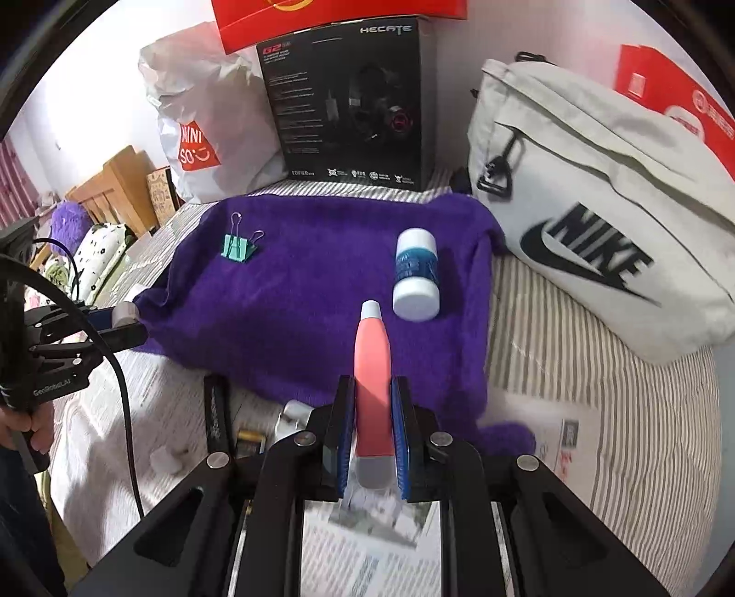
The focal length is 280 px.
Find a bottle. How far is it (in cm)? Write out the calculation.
Location: (415, 274)
Edge pixels: (395, 275), (438, 275)
Apparent span = 438 − 395 = 43 px
Real span ≈ 3.3 cm
Depth = focal length × real span ÷ apparent span = 280 × 3.3 ÷ 43 = 21.5 cm
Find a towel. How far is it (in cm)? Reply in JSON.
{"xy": [299, 285], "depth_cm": 26.1}
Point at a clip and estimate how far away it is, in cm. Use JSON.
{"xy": [238, 246], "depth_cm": 28.6}
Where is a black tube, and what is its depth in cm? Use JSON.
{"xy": [215, 408], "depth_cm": 18.9}
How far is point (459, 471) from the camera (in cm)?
6.1
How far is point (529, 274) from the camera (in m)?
0.25
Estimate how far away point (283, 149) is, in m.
0.36
